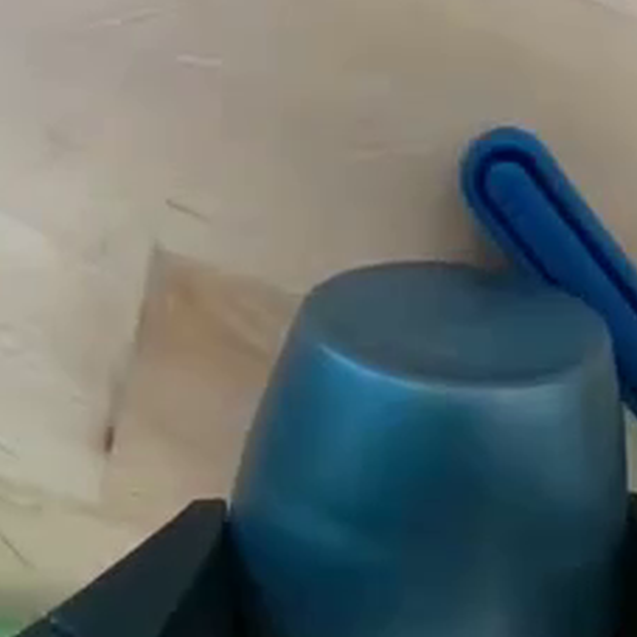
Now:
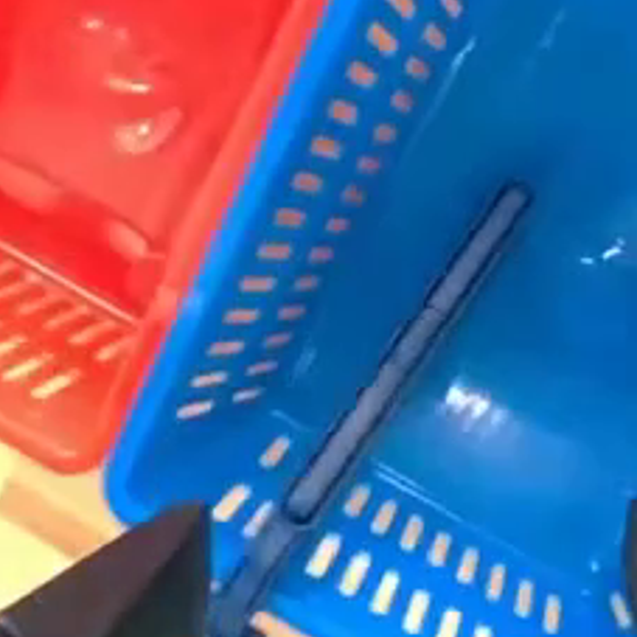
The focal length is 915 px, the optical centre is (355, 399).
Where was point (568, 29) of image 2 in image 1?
out of view
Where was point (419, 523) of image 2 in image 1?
out of view
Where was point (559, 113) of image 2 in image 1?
out of view
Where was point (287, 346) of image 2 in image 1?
out of view
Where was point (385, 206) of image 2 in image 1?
out of view
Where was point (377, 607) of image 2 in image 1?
out of view
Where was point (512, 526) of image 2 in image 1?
out of view
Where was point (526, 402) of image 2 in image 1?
out of view
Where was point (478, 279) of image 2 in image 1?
out of view
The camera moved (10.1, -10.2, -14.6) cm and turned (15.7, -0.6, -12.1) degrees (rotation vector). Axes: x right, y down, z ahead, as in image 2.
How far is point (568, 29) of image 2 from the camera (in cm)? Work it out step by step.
Same point in image 1: out of view, so can't triangulate
Estimated depth ≈ 18.7 cm
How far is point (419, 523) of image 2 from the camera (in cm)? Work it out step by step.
Same point in image 1: out of view, so can't triangulate
Estimated depth ≈ 20.7 cm
